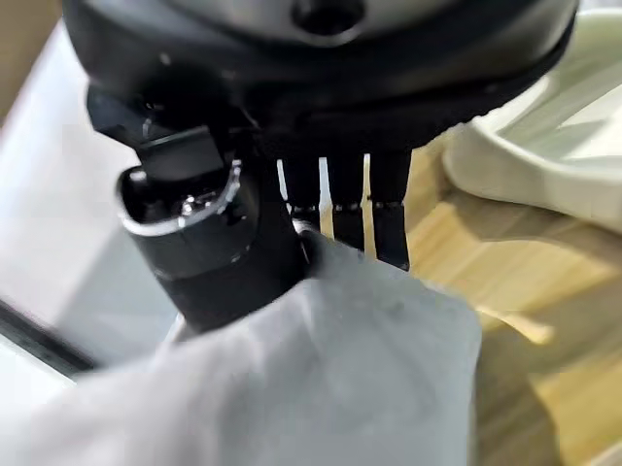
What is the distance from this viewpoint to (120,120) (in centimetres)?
4.7

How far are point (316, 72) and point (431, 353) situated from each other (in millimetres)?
66

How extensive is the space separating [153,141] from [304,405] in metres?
0.059

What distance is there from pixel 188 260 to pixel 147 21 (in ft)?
0.111

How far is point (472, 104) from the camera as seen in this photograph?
48 mm

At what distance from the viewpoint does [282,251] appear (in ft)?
0.200

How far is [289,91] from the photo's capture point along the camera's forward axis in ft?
0.141

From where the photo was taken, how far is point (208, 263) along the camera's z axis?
53 millimetres

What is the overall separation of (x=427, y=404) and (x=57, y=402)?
3.16 inches

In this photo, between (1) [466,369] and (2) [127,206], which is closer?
(2) [127,206]

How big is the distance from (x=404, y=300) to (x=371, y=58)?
0.188 feet

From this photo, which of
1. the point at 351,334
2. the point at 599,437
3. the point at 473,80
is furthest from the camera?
the point at 599,437

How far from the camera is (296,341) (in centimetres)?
6.3

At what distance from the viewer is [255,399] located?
0.059 meters

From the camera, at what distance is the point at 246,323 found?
0.064 metres

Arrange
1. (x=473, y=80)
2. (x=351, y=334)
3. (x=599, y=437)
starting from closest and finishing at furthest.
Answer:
(x=473, y=80) < (x=351, y=334) < (x=599, y=437)

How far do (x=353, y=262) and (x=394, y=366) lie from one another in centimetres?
2.6

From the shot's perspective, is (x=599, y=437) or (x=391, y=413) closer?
(x=391, y=413)

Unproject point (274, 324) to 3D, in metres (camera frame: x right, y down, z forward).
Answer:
(-0.008, 0.018, 0.064)

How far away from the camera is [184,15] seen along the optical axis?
0.035 metres

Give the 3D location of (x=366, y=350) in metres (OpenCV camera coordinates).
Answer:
(0.013, 0.025, 0.067)

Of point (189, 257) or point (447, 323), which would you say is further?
point (447, 323)

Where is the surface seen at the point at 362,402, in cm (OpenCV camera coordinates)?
(1.1, 3.4, 6.2)
